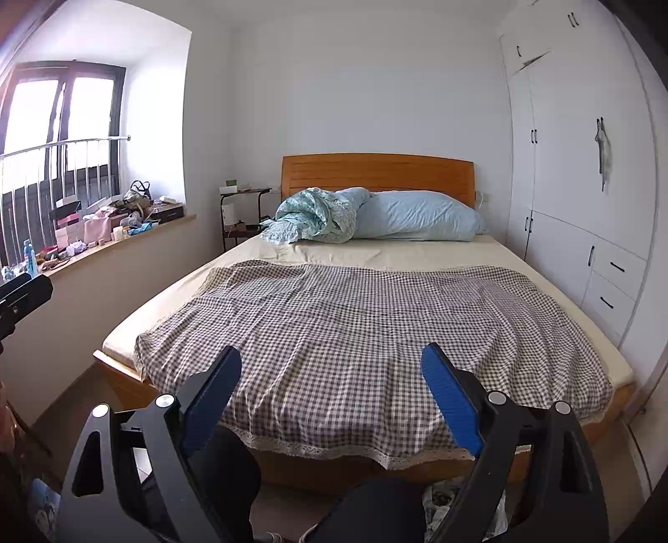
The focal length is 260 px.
the depth at point [172, 173] (feet)? Round it. Digits only. -> 5
Is point [132, 384] or point [264, 204] the nearer one? -> point [132, 384]
What is the depth value of point [332, 295] (feet)? Round it. Digits only. -> 3
